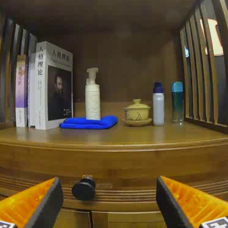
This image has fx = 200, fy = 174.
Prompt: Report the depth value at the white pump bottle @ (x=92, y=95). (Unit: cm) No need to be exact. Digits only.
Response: 58

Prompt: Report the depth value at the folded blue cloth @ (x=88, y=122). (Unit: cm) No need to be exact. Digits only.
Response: 54

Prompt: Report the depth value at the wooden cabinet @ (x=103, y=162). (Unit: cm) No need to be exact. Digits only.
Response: 32

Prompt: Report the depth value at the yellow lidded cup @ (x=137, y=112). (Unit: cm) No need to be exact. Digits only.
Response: 55

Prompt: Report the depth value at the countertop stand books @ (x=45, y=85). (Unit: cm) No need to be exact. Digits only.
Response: 50

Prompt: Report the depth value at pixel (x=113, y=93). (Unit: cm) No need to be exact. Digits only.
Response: 68

